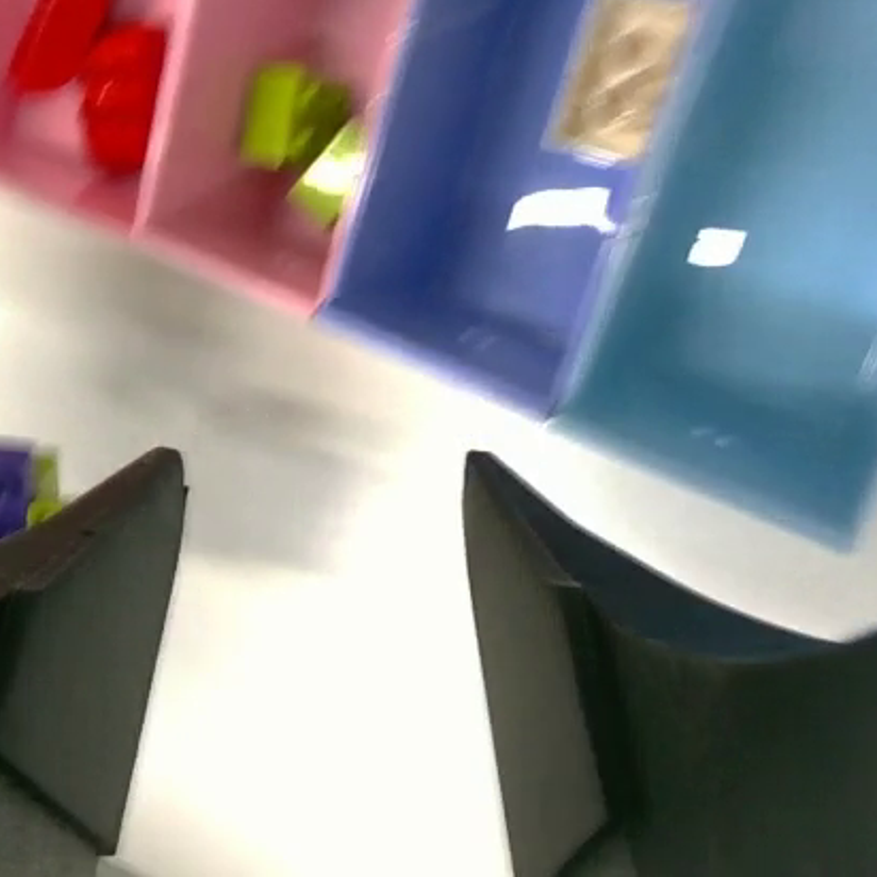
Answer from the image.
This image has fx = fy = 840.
Starting from the centre of the picture, which direction leads toward the blue bin at (829, 179), right or left? Answer: right
Which direction in the camera image, left or right, would you advise sending the gripper so it ends up nearer the red lego at (71, 9)? Answer: left
